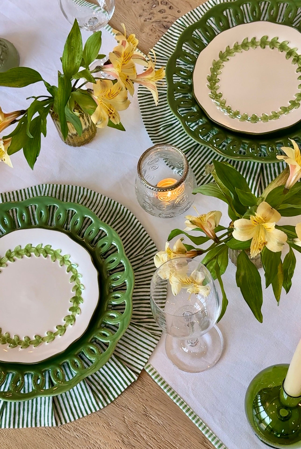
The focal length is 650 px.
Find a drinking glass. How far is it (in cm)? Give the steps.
Location: (187, 315)
Edges: (174, 259), (200, 371)
Apparent span = √((200 - 174)² + (371 - 259)²) = 115 px
Real span ≈ 14.8 cm
Depth = focal length × real span / apparent span = 650 × 14.8 / 115 = 83.7 cm
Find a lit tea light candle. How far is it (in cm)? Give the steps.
Location: (170, 192)
Edges: (157, 194), (184, 185)
Apparent span = √((184 - 157)² + (194 - 185)²) = 28 px
Real span ≈ 4.0 cm
Depth = focal length × real span / apparent span = 650 × 4.0 / 28 = 92.9 cm
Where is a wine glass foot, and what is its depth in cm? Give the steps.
Location: (195, 351)
Edges: (168, 357), (222, 345)
Apparent span = √((222 - 168)² + (357 - 345)²) = 55 px
Real span ≈ 7.7 cm
Depth = focal length × real span / apparent span = 650 × 7.7 / 55 = 91.0 cm
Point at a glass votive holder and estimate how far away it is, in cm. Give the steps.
Location: (164, 181)
Edges: (160, 144), (168, 217)
Apparent span = √((168 - 160)² + (217 - 144)²) = 73 px
Real span ≈ 10.6 cm
Depth = focal length × real span / apparent span = 650 × 10.6 / 73 = 94.4 cm
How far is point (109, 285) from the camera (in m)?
0.91
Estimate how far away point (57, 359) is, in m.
0.88
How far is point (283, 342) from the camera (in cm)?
87.9
